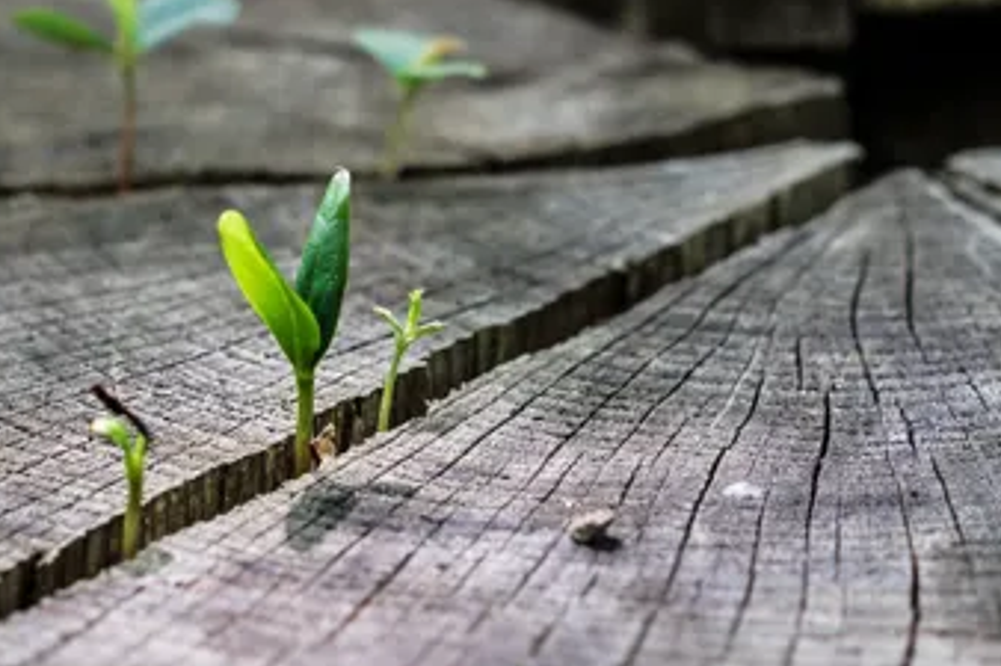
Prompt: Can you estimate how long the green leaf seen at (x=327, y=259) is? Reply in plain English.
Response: Best guess, 33 millimetres.

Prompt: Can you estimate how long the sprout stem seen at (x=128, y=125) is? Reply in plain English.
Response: Best guess, 28 millimetres.

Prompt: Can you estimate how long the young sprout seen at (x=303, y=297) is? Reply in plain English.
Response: Best guess, 50 millimetres.

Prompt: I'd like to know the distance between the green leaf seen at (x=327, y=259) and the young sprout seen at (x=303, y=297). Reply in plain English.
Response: Around 8 millimetres.

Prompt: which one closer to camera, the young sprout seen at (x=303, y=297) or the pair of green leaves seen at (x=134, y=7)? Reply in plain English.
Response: The young sprout is closer to the camera.

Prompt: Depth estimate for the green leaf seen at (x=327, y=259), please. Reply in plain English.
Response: That's 418 millimetres.

